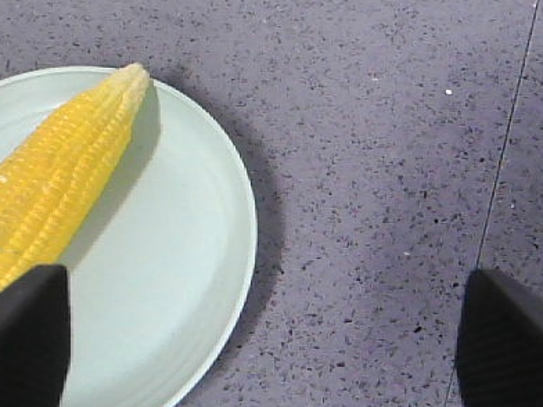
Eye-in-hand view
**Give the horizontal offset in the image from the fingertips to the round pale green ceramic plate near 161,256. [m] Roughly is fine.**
left 0.05 meters

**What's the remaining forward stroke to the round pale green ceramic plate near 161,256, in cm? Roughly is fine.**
~20 centimeters

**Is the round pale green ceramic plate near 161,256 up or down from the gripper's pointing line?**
down

